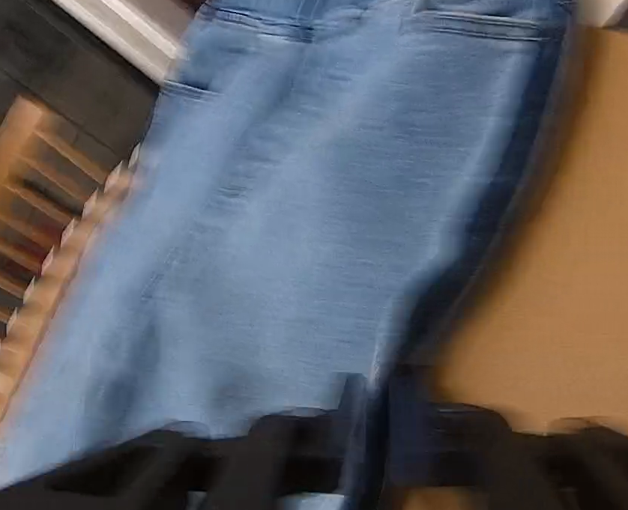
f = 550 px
The z-distance from the camera to pixel <595, 146> is 16.9 centimeters.
The distance between the camera and pixel <70, 49> comes out to 202.4 centimeters.
Checking pixel <142, 107> against pixel <571, 116>, the farther from the camera turns out to be pixel <142, 107>.
Between pixel <579, 64> and pixel <611, 304>, the lens is nearest to pixel <611, 304>.
Along the camera's viewing axis, pixel <506, 264> is 16.8 centimeters out.
A straight line from pixel <70, 49> to pixel <611, 304> would be 233.3 centimeters long.
The actual distance between pixel <142, 107> and pixel <579, 64> is close to 227.7 centimeters.
